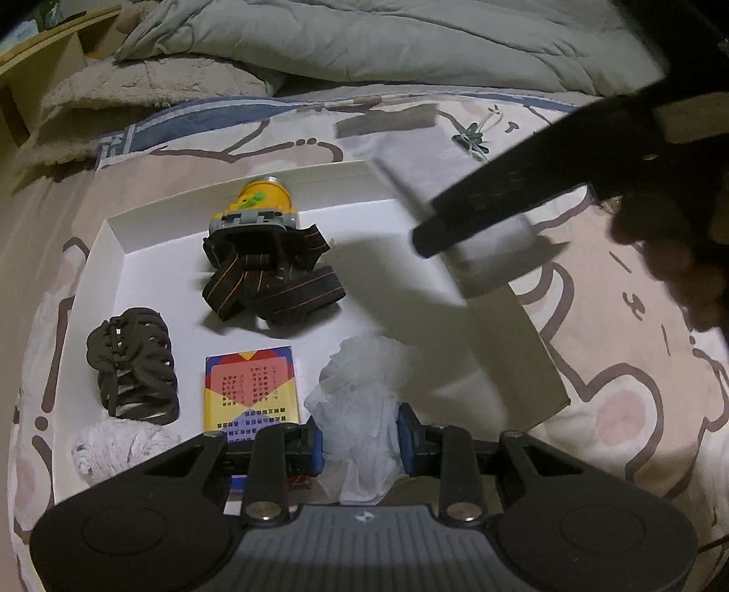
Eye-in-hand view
Between the surface at (78, 327) and the surface at (291, 101), which is nearer the lens?
Answer: the surface at (78, 327)
The surface at (567, 290) and the surface at (247, 500): which is further from the camera?
Answer: the surface at (567, 290)
Which has the lower depth value, the surface at (575, 129) or the surface at (345, 52)?
Answer: the surface at (575, 129)
Please tell me the depth of the surface at (231, 363) as seen from the camera. No need to be exact.
Answer: about 21 centimeters
Judging from the image, how far is the surface at (78, 327) from the surface at (567, 290)? No need to be exact.
Answer: about 42 centimeters
